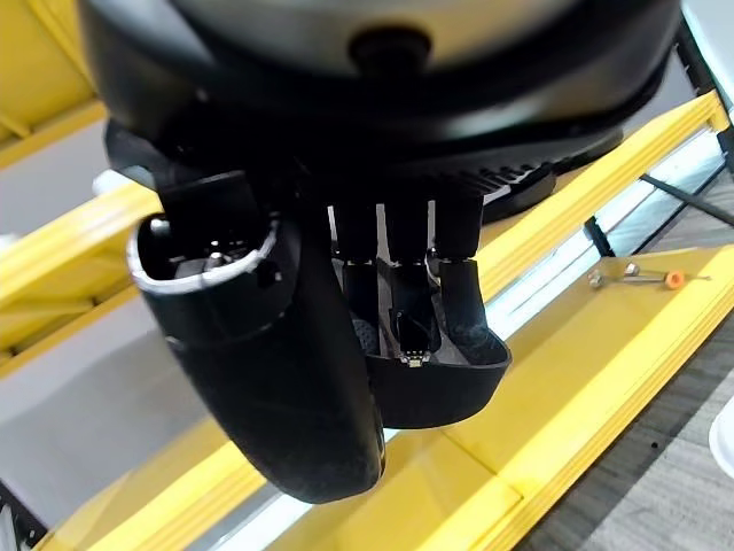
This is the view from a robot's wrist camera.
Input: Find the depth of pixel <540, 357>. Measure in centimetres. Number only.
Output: 90.9
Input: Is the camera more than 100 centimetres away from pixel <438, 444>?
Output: No
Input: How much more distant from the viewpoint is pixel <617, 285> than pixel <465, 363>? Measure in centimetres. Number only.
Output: 85.7
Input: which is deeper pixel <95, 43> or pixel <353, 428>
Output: pixel <353, 428>
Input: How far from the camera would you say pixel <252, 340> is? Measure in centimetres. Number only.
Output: 6.4
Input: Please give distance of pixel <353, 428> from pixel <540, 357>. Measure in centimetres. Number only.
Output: 96.2
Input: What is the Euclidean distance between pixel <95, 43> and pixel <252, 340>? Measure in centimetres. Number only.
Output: 4.8
